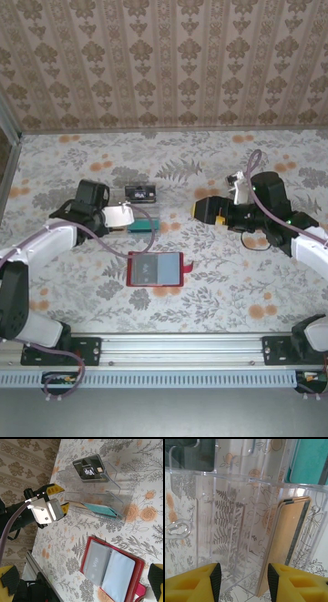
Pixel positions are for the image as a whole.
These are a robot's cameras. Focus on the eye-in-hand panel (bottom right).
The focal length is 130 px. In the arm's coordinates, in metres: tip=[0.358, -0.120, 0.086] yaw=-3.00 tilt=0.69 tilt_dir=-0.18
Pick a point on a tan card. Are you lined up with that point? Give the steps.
Tan card: at (290, 537)
Going straight down, the gripper lands at: (283, 538)
Error right in the picture: about 0.016 m
Error up in the picture: about 0.014 m
Picture right, in the arm's axes = (cos(yaw), sin(yaw)) = (cos(-3.00), sin(-3.00)) = (-0.990, -0.141)
Picture up, in the arm's axes = (-sin(yaw), cos(yaw)) = (0.141, -0.990)
Move = error right * picture right + error up * picture up = 0.016 * (-0.990, -0.141) + 0.014 * (0.141, -0.990) = (-0.014, -0.016) m
New position = tip + move = (0.358, -0.120) + (-0.014, -0.016) = (0.344, -0.136) m
Distance to move = sqrt((-0.014)^2 + (-0.016)^2) = 0.021 m
Lined up (within 0.02 m)? 0.021 >= 0.02, so no
